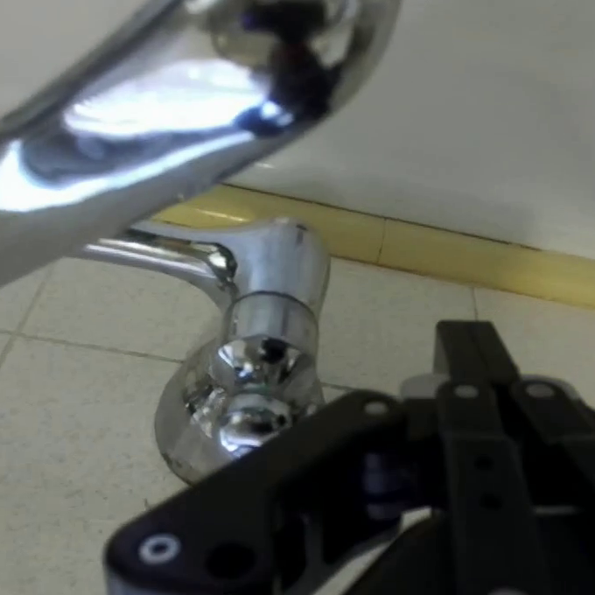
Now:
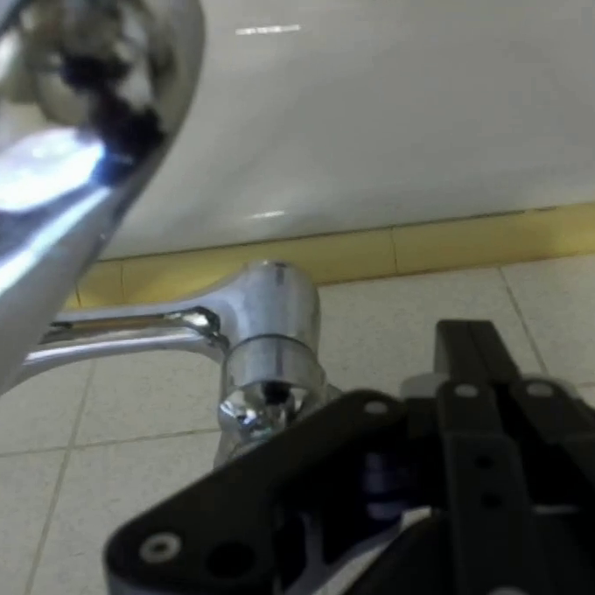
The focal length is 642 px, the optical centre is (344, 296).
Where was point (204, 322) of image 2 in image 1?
[222, 264]
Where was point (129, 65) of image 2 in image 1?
[331, 22]
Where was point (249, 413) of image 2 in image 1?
[246, 366]
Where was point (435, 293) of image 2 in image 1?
[407, 293]
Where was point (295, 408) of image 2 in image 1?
[288, 367]
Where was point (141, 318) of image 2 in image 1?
[156, 238]
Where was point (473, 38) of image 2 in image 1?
[527, 69]
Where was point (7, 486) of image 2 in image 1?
out of view
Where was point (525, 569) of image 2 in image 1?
on the gripper
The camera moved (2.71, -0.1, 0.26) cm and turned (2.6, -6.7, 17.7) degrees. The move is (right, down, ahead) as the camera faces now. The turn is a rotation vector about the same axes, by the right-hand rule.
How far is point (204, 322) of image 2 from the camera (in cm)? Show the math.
In image 1: (222, 264)
Lens distortion: small
Without the rotation = (222, 264) rotated by (-2.6, 6.7, -17.7) degrees = (298, 320)
Shift in x = 298 − 204 = 94 px
Pixels from centre = 298 − 344 = -46 px
Depth = (focal length × move right − pixels from centre × move ahead) ÷ shift = (642 × 2.71 − (-46) × 0.26) ÷ 94 = (1739.82 − (-11.96)) ÷ 94 = 1751.78 ÷ 94 = 18.6 cm
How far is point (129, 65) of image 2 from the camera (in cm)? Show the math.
In image 1: (331, 22)
Lens distortion: small
Without the rotation = (331, 22) rotated by (-2.6, 6.7, -17.7) degrees = (328, 61)
Shift in x = 328 − 129 = 199 px
Pixels from centre = 328 − 344 = -16 px
Depth = (focal length × move right − pixels from centre × move ahead) ÷ shift = (642 × 2.71 − (-16) × 0.26) ÷ 199 = (1739.82 − (-4.16)) ÷ 199 = 1743.98 ÷ 199 = 8.8 cm
